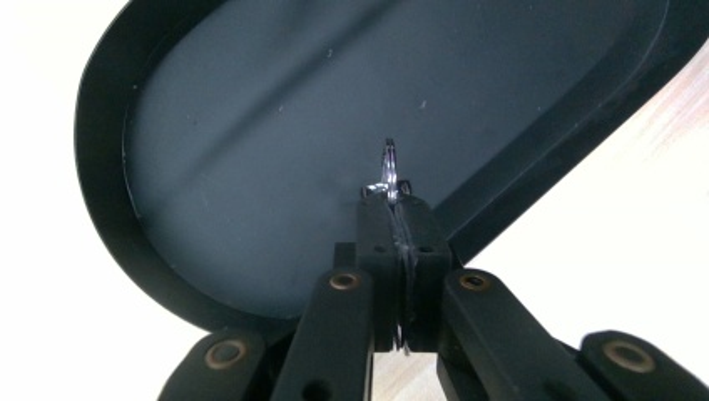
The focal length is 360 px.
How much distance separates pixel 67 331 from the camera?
0.153 m

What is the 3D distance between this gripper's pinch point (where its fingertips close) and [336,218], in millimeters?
54

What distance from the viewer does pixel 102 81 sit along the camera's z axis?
134 millimetres

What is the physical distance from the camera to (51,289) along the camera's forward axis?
153 mm

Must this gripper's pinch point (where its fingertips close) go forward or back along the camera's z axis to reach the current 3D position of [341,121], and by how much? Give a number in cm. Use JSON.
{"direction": "forward", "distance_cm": 5.0}

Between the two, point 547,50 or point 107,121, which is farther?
point 547,50

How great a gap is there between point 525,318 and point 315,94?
0.424 ft

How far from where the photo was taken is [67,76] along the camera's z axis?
152mm

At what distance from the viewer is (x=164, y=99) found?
0.506 ft

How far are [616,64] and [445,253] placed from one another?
0.167 meters

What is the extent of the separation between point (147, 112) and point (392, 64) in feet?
0.356

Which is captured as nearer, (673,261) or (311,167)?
(311,167)

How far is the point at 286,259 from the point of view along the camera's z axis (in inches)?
6.39

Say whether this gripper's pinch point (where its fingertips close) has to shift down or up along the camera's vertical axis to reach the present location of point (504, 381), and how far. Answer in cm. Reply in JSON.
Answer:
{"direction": "down", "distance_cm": 1.7}

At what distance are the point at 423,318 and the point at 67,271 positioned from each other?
0.508 feet

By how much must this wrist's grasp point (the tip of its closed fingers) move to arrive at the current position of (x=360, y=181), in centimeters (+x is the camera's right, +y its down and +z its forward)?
(-0.7, -1.6, 5.1)

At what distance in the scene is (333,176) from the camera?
0.164 metres

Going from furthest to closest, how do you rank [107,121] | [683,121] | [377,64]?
[683,121] → [377,64] → [107,121]

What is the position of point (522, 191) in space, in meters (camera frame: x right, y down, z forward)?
(0.079, -0.004, 0.170)

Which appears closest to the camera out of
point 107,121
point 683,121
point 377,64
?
point 107,121

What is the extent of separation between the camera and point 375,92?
0.541 feet

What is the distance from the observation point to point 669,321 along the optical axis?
18.6 centimetres

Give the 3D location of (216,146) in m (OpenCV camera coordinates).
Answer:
(-0.060, -0.024, 0.157)

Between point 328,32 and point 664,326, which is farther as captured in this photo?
point 664,326

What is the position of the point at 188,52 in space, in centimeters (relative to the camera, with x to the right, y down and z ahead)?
(-7.1, -6.4, 15.5)

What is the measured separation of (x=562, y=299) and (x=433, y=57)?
0.133 metres

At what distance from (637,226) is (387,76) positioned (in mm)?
148
